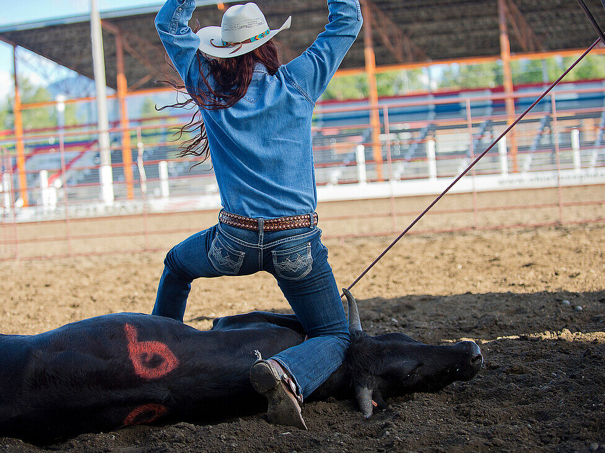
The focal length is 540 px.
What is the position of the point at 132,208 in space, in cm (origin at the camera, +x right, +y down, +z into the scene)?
(-299, -31, 951)

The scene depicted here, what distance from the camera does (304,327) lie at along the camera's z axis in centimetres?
215

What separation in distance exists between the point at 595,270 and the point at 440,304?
4.83 ft

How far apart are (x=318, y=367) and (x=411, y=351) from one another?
0.49 m

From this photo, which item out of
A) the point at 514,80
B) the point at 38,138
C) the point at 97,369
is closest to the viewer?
the point at 97,369

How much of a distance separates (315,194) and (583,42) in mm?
20982

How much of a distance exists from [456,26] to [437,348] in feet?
55.6

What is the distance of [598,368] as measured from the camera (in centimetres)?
220

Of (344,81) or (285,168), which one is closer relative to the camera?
(285,168)

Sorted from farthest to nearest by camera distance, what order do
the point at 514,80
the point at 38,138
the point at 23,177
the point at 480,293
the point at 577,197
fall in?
the point at 514,80 > the point at 23,177 > the point at 577,197 > the point at 38,138 > the point at 480,293

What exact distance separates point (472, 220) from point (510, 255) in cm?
275

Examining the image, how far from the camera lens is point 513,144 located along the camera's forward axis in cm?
1099

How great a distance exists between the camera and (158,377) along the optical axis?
73.9 inches

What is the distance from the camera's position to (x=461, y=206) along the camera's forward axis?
9260 mm

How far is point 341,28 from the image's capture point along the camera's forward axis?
1.98 metres

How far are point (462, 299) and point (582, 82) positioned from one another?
56.1 ft

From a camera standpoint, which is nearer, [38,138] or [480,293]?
[480,293]

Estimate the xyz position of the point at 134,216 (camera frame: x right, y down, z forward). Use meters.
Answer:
(-3.01, -0.18, 9.71)

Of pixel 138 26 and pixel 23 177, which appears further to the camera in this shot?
pixel 138 26

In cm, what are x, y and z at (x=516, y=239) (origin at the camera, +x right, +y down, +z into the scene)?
(230, 14, 592)

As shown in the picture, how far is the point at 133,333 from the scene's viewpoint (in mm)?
1936

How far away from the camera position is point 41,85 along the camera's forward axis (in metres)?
39.7

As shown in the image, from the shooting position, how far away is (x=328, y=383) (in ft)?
7.19
